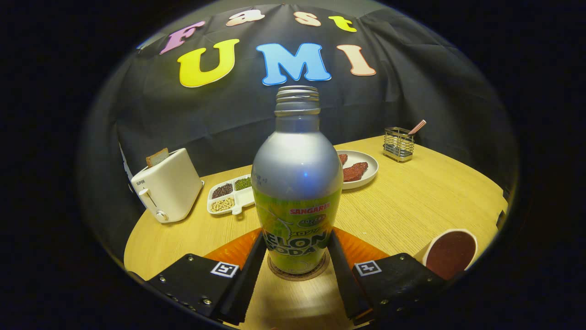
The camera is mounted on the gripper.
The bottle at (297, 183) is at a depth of 76 mm.
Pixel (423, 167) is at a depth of 301 mm.
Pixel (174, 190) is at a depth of 231 mm.
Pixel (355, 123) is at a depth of 669 mm.
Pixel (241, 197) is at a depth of 300 mm.
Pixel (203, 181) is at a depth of 418 mm.
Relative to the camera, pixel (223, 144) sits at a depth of 520 mm.
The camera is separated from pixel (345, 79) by 562 mm.
